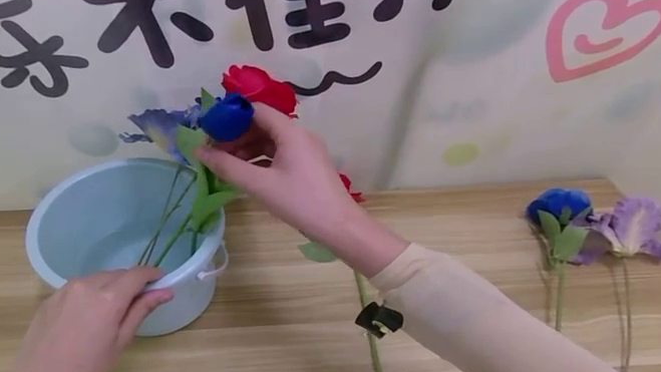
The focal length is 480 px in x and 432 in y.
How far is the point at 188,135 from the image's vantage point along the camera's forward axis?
46.9cm

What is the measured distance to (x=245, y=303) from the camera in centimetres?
58.2

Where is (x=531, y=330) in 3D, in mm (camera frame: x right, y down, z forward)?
(131, 106, 329)

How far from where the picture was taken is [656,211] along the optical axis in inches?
25.95

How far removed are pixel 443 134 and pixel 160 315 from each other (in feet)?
1.435

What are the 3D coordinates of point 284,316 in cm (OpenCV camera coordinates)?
(-5.7, 17.6, 57.2)

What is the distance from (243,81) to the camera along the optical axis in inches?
16.91

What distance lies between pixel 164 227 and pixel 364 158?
29.0cm

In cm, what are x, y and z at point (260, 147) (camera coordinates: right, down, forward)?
(-6.1, -3.7, 41.5)

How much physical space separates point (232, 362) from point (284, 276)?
0.474 feet

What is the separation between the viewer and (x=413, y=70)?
0.560 metres

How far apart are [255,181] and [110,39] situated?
24.0 cm

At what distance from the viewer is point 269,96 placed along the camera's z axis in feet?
1.377

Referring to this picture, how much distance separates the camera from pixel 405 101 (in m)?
0.598

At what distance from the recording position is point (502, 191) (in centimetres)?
77.9

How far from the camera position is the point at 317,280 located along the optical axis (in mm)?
622

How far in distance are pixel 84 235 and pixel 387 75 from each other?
15.30 inches
